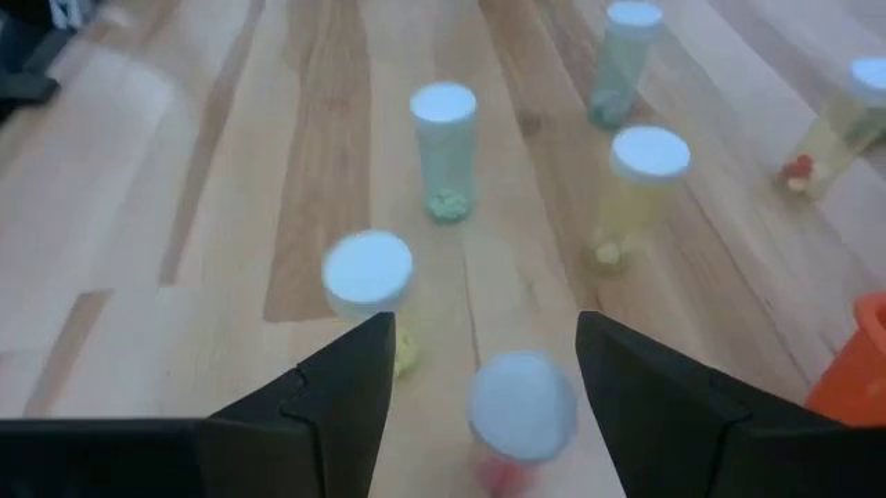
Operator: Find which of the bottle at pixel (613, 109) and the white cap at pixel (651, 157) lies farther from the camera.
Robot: The bottle
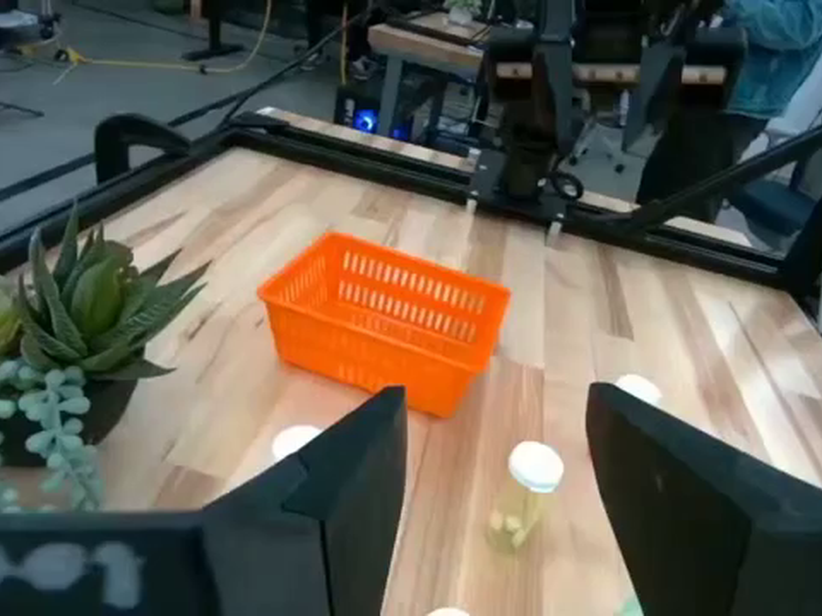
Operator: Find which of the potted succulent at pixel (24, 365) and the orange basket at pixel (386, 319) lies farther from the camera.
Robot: The orange basket
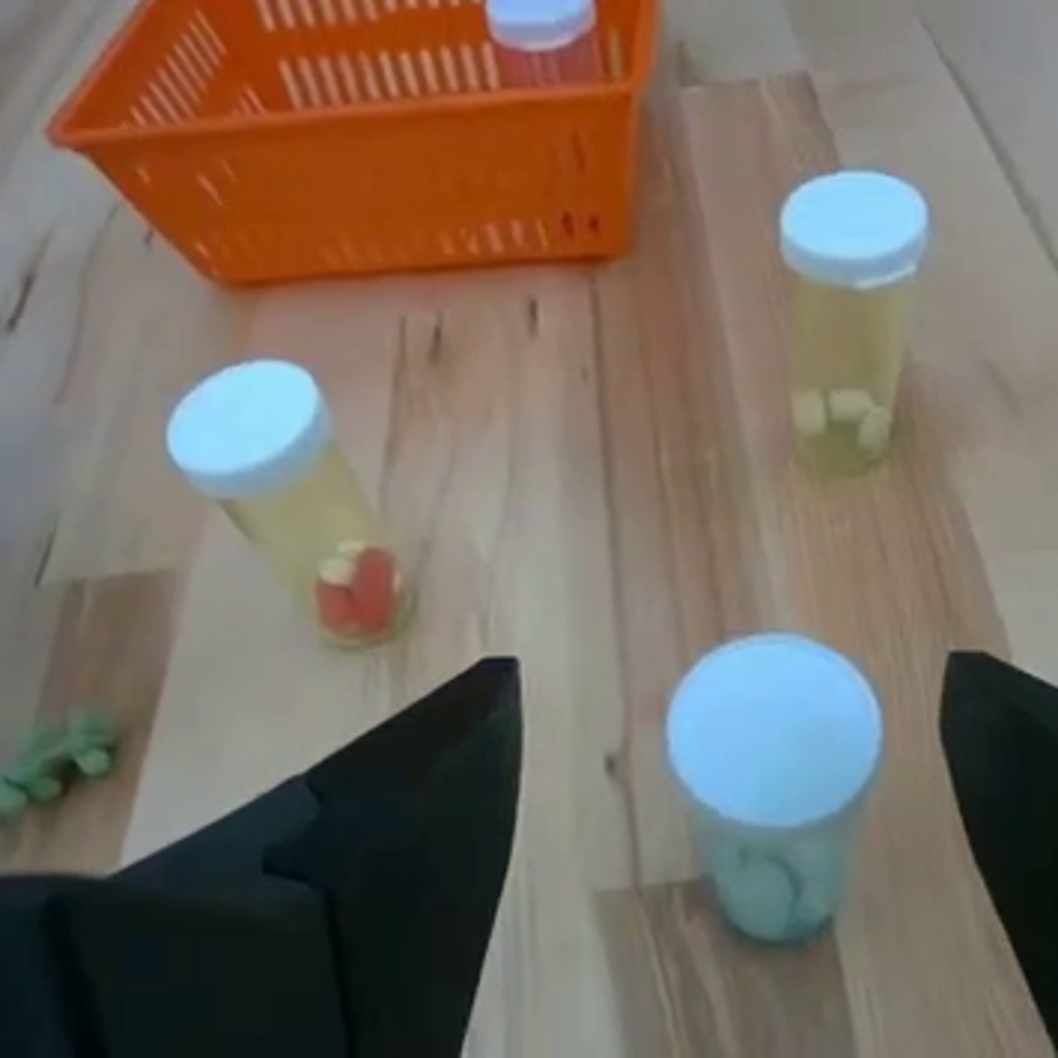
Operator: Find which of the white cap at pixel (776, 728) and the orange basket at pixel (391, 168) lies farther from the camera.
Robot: The orange basket
